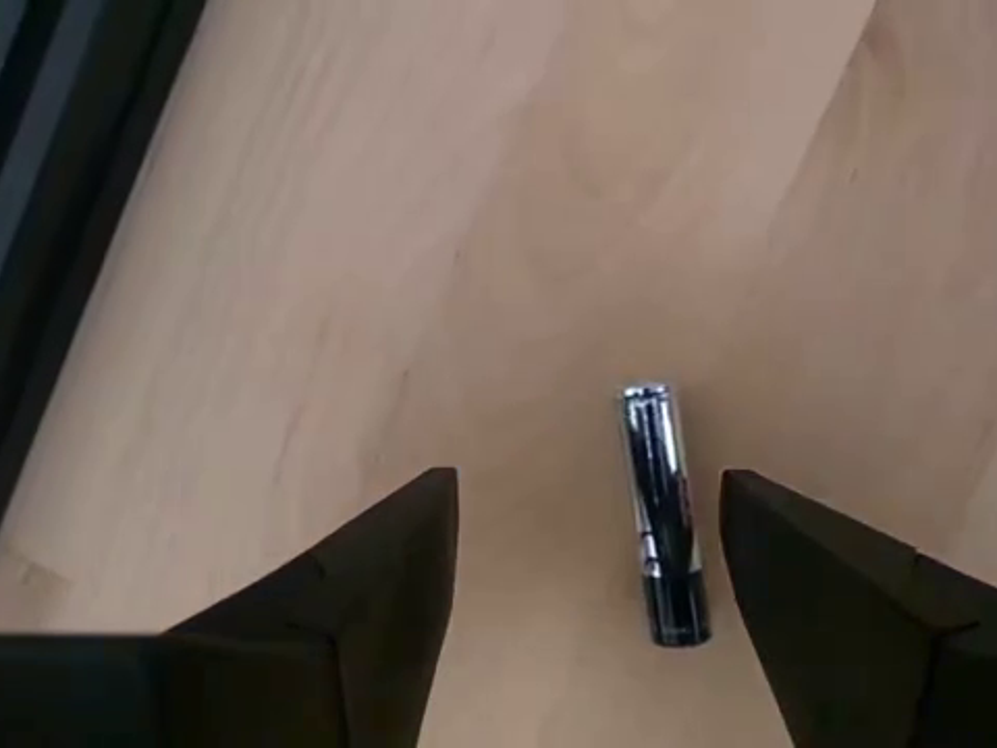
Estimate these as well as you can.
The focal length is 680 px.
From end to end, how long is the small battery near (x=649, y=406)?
about 4 cm
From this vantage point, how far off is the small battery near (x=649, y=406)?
about 11 cm
